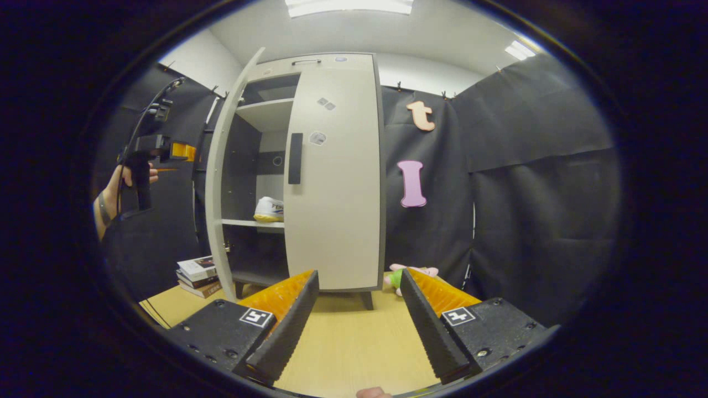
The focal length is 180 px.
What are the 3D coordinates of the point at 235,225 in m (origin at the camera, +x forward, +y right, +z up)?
(0.515, -0.422, -0.088)

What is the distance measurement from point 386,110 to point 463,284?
1.488 m

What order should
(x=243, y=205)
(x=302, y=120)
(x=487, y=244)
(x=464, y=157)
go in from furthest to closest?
(x=464, y=157)
(x=487, y=244)
(x=243, y=205)
(x=302, y=120)

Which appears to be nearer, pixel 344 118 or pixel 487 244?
pixel 344 118

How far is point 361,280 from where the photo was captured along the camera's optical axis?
0.456 m

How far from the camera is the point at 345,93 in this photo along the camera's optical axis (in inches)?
16.98

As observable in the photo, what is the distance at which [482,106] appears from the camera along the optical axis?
73.6 centimetres

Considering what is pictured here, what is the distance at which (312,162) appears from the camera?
0.418m

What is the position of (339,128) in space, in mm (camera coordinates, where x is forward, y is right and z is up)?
(429, -41, 225)

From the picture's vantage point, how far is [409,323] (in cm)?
38.5

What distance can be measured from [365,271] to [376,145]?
1.305 ft

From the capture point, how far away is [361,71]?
0.444 m

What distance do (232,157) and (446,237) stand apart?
3.924ft

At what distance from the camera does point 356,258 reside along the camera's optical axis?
45.2cm

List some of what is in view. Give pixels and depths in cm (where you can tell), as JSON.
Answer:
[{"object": "shoe cabinet", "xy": [332, 61]}, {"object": "yellow sole", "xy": [267, 219], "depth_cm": 45.1}, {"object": "black handle", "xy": [295, 158], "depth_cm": 39.7}, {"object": "table", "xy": [354, 342]}]

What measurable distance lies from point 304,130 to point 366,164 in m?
0.195

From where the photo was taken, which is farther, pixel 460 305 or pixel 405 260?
pixel 405 260

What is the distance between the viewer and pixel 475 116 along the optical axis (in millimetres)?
824
